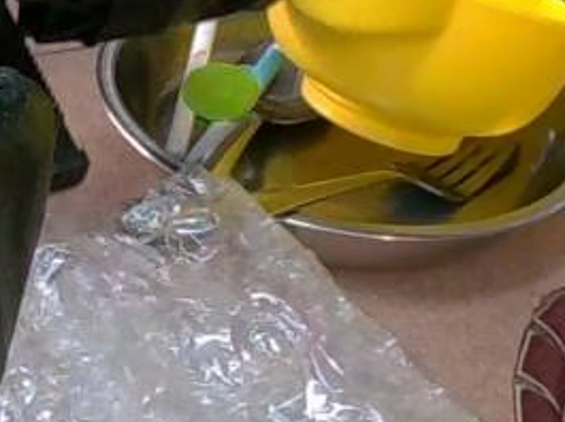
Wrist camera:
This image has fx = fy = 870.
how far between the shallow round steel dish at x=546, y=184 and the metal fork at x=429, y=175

Roughly 3.6 centimeters.

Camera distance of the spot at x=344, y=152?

Roughly 28.2 centimeters.

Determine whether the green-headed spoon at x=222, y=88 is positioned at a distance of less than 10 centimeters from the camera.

no

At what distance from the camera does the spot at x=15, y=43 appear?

That's 18.3 centimeters.

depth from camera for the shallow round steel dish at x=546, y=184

Roughly 26.1 centimeters from the viewpoint.

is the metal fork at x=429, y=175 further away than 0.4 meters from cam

no

